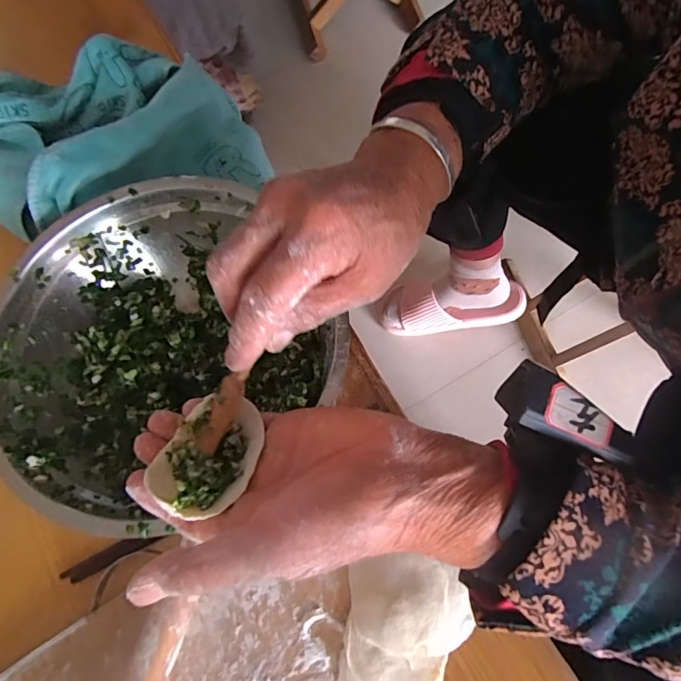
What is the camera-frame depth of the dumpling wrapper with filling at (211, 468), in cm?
22.8
